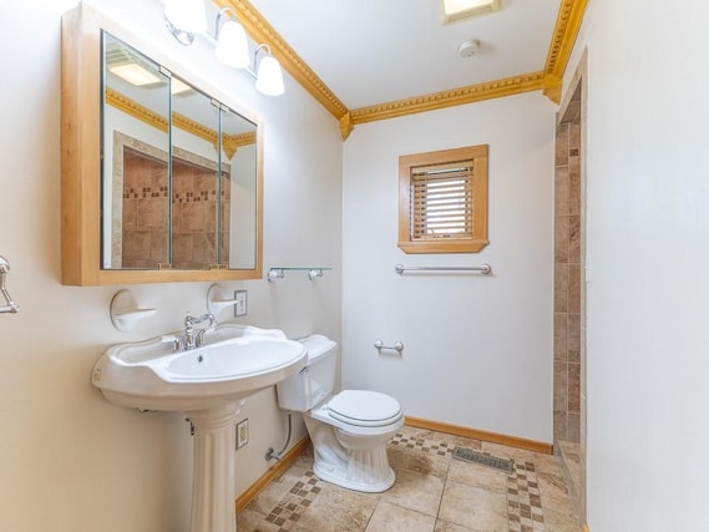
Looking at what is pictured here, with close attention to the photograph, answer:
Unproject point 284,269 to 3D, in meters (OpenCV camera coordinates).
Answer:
(-0.39, 0.02, 1.84)

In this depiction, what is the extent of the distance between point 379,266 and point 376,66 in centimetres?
129

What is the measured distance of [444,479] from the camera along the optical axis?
179 cm

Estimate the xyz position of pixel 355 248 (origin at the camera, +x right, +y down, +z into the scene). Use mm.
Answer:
(9, -136, 2539)

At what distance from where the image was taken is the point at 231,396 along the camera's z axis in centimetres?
98

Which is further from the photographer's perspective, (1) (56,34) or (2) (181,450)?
(2) (181,450)

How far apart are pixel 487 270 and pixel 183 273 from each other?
177 cm

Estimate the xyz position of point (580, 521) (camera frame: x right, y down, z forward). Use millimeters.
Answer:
(993, 1125, 1457)

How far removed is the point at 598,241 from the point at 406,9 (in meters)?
1.32

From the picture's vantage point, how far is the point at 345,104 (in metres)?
2.41

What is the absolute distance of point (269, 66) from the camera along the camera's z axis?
1519mm

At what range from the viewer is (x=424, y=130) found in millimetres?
2340

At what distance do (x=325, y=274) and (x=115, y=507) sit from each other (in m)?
1.58

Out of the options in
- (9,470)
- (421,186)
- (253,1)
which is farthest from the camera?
(421,186)

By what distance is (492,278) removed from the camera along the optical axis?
216 cm

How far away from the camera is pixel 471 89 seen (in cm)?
216

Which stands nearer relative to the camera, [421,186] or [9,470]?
[9,470]

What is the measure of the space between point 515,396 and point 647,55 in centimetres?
190

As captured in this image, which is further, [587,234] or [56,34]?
[587,234]

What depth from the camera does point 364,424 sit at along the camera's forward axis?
1.63 metres

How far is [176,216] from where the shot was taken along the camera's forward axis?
49.1 inches

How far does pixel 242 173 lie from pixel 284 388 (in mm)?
1125

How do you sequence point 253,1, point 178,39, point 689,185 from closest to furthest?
1. point 689,185
2. point 178,39
3. point 253,1
